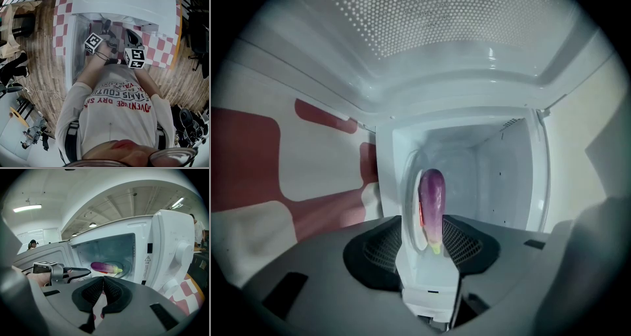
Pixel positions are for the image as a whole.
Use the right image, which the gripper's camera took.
(1) The eggplant at <433, 200> and the surface at <388, 178>: which one is nearer to the camera?
Solution: The surface at <388, 178>.
(2) Which has more distance from the camera: the surface at <472, 172> or the surface at <410, 212>?
Solution: The surface at <472, 172>.
(3) How far into the scene is the surface at <478, 215>, counting from the camera?
Solution: 31.8 centimeters.
(4) The surface at <374, 197> — depth?
Solution: 13.1 centimeters.
(5) Estimate how far from the lens the surface at <489, 190> is.
Solution: 24.0 centimeters.
(6) What is the depth value of the surface at <513, 150>?
Solution: 12.8 centimeters.
